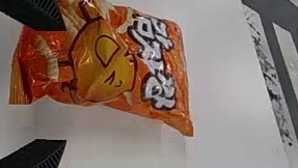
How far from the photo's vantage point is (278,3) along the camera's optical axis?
3489mm

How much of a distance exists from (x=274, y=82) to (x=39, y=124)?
263.4 cm

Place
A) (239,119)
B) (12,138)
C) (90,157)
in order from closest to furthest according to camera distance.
(12,138)
(90,157)
(239,119)

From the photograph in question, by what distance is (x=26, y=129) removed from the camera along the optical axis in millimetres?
215

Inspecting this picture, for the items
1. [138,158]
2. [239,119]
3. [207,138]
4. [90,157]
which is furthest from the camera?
[239,119]

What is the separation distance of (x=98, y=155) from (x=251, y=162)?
0.301m

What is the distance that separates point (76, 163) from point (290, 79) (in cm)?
304.8

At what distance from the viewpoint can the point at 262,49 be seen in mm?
2522

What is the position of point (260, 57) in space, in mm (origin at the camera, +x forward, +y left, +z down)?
(2428, -1199, -284)

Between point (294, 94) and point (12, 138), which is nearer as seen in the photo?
point (12, 138)

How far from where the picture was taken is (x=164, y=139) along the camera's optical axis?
31.0 centimetres

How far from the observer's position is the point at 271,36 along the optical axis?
111.38 inches

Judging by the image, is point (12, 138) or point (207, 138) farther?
point (207, 138)

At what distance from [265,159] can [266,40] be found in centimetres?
260.2

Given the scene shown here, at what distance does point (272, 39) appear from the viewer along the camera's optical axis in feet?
9.215

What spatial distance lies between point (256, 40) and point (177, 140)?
2537 mm

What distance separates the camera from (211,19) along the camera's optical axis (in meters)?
0.501

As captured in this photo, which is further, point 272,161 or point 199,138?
point 272,161

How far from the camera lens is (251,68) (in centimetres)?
53.5

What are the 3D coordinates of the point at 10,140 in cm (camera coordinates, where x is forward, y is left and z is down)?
(20.4, 12.8, 5.2)

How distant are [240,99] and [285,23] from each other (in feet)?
11.611

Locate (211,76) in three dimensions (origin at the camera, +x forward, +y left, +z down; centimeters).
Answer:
(42.6, -11.7, -1.5)

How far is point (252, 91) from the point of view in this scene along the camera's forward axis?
0.500m
